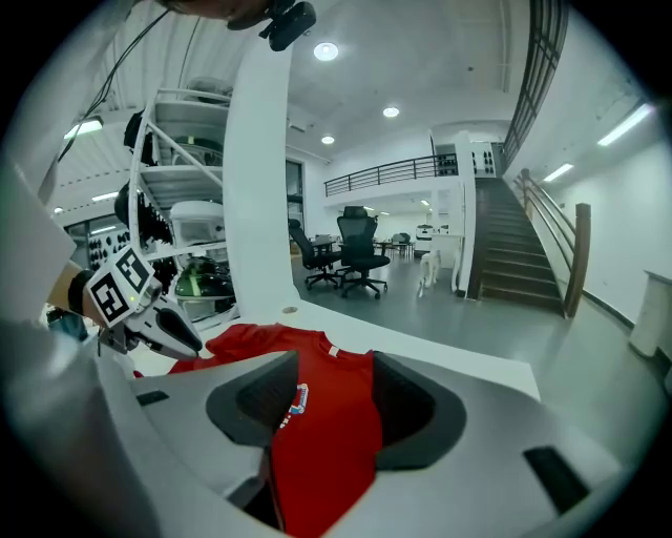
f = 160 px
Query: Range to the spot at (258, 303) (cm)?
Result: 74.6 centimetres
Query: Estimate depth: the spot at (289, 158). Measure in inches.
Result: 217.3 inches
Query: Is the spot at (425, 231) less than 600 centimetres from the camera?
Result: yes
